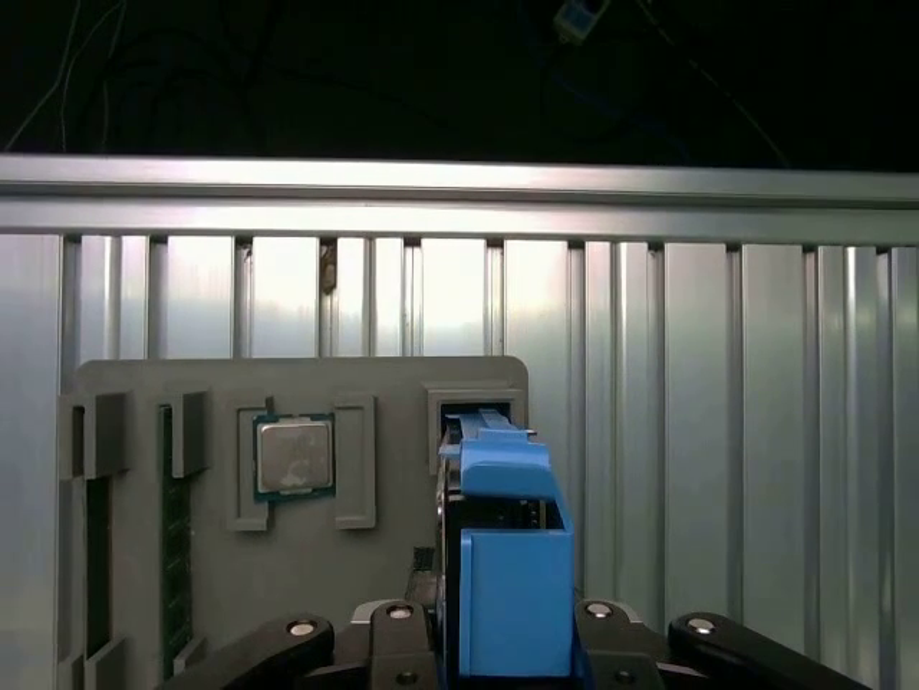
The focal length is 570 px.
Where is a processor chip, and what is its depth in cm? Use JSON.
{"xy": [292, 444], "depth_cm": 25.1}
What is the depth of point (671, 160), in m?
1.105
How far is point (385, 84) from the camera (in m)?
1.016
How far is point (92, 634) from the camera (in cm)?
24.4
